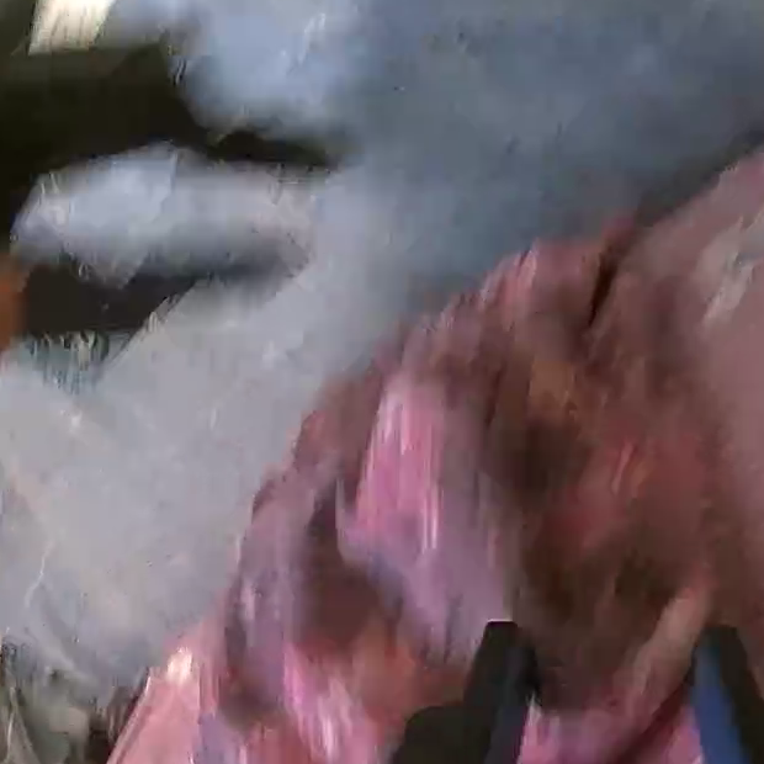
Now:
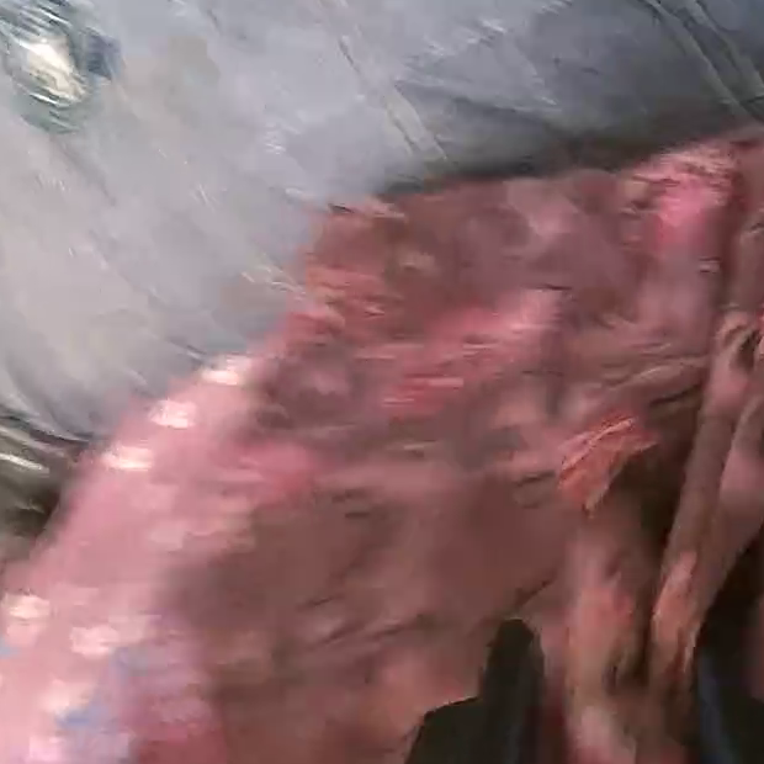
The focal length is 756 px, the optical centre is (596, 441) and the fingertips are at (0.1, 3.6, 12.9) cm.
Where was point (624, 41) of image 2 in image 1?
[518, 197]
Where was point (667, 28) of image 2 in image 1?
[546, 179]
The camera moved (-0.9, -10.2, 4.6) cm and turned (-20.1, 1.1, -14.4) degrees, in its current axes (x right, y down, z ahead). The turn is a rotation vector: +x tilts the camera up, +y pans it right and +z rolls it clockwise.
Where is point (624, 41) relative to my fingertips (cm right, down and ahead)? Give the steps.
Same point in image 1: (518, 197)
Lens distortion: too large to triangulate
Depth by eye ≈ 28.9 cm
Right of the camera ≈ 1.2 cm
Down from the camera ≈ -17.0 cm
Offset = (right, down, depth) - fingertips = (1.2, -17.0, 28.9) - (0.1, 3.6, 12.9) = (1.1, -20.6, 16.0) cm
Would the fingertips close on that exact spot? no
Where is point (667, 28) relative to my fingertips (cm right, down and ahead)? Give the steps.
Same point in image 1: (546, 179)
Lens distortion: too large to triangulate
Depth by eye ≈ 28.1 cm
Right of the camera ≈ 3.0 cm
Down from the camera ≈ -17.2 cm
Offset = (right, down, depth) - fingertips = (3.0, -17.2, 28.1) - (0.1, 3.6, 12.9) = (2.9, -20.8, 15.2) cm
Would the fingertips close on that exact spot? no
